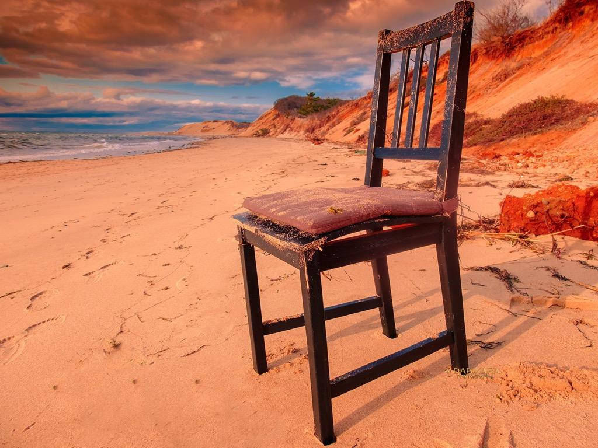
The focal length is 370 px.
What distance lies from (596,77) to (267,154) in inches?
363

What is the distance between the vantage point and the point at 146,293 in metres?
2.54

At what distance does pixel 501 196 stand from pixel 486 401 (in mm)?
3250

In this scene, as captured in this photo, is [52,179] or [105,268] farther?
[52,179]

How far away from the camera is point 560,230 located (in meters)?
2.90

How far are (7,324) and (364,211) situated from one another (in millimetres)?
2345

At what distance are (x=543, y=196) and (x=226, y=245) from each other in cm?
271

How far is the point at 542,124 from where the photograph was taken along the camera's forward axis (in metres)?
7.75

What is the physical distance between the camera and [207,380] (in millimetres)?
1665

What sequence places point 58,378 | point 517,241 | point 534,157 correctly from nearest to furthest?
point 58,378 → point 517,241 → point 534,157

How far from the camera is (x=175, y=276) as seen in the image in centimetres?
278

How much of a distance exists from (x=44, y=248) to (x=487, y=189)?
4.94 meters

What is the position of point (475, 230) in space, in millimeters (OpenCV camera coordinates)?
(1556, 54, 3232)

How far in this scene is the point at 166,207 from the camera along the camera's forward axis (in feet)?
16.8

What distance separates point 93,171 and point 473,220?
10.3m

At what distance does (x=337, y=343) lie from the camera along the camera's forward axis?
6.21 feet

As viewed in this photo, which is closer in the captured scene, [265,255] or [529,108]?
[265,255]

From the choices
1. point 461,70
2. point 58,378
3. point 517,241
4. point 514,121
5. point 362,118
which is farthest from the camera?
point 362,118

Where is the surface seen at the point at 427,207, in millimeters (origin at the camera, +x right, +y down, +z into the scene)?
(495, -62, 1410)

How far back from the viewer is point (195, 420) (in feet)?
4.71

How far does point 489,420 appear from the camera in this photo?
1.31 metres

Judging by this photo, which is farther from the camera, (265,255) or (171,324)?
(265,255)

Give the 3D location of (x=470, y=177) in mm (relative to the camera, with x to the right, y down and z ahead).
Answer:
(2536, -696, 5430)
